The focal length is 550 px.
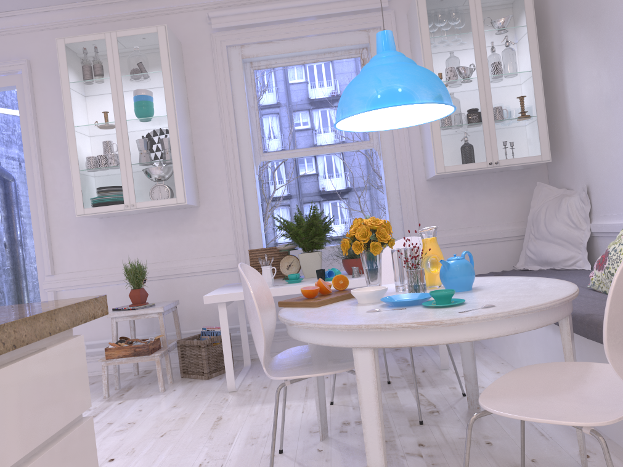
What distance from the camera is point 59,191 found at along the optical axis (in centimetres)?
438

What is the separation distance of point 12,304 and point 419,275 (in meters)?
4.41

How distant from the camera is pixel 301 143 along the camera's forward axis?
14.6 ft

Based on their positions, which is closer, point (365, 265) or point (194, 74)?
point (365, 265)

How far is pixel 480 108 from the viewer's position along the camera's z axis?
12.7 feet

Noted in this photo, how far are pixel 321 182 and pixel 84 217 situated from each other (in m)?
4.06

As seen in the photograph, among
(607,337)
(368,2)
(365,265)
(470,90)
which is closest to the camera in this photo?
(607,337)

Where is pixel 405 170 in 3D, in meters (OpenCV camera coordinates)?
(0.73, -0.49, 4.28)

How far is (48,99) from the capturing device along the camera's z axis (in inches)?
173

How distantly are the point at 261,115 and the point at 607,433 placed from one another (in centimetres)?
331

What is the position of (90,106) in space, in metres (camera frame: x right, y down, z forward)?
(-1.60, -0.92, 3.97)

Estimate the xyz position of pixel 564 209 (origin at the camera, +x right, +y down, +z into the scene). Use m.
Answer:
(1.75, -0.17, 3.78)

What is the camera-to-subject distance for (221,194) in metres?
4.34

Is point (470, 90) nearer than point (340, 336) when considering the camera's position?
No

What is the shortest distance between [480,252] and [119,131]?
2.87 m

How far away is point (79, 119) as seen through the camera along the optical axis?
3.97 meters

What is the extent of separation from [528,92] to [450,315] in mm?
2753

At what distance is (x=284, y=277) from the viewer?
4009mm

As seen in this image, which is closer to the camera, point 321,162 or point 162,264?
point 162,264

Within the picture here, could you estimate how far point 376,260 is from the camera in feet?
7.85

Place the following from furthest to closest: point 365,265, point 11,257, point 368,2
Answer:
point 11,257 → point 368,2 → point 365,265

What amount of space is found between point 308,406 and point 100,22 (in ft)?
11.2

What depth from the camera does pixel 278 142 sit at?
447 cm
